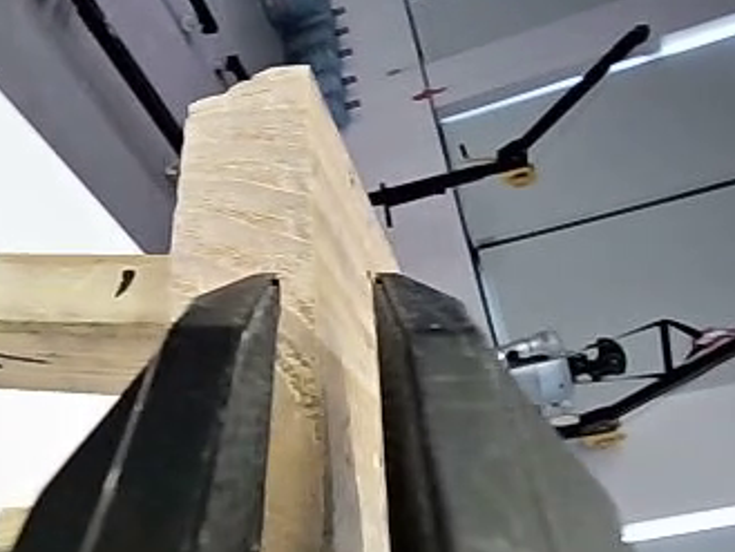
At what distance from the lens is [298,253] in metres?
0.11

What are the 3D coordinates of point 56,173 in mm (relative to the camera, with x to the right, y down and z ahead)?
(-198, -66, 423)

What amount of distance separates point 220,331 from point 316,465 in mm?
31

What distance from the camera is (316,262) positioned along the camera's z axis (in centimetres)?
11.3

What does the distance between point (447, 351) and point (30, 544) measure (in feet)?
0.14

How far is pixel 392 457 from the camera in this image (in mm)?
71

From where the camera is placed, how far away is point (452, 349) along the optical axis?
0.07m

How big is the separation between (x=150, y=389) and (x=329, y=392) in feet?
0.13

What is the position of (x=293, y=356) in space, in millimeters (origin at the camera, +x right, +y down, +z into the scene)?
(-11, 12, 104)

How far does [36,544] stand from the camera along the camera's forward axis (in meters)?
0.06

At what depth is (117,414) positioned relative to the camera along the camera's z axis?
67mm

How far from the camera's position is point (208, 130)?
13.5 centimetres

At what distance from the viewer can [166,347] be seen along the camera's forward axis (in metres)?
0.07

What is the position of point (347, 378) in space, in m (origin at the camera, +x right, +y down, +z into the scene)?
(-0.003, 0.016, 0.109)

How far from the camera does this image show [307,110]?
13.0cm
